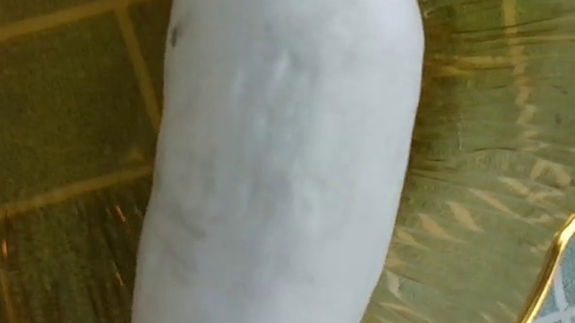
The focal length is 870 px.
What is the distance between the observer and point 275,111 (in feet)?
0.53

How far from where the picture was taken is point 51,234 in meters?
0.21

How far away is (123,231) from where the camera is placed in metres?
0.21

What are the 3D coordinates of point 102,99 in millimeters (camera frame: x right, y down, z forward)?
(-43, -15, 205)

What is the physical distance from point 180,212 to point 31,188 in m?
0.05

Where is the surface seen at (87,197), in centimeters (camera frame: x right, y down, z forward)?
(-4.8, 0.9, 20.8)

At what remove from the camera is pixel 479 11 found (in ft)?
0.73

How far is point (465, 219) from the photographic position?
0.724ft

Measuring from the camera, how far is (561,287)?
0.25 metres

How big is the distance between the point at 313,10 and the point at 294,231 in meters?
0.04

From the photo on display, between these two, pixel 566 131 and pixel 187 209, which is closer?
pixel 187 209

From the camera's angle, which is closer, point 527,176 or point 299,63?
point 299,63

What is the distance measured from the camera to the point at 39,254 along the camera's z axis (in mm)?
208

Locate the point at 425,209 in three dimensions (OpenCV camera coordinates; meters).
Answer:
(0.035, 0.012, 0.225)

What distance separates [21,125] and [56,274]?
0.04 metres

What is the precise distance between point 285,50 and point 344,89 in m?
0.01

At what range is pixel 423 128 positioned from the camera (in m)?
0.23

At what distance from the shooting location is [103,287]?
0.700 feet

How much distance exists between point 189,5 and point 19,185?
2.67 inches

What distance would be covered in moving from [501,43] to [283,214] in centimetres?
9.0

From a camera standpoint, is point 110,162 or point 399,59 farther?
point 110,162
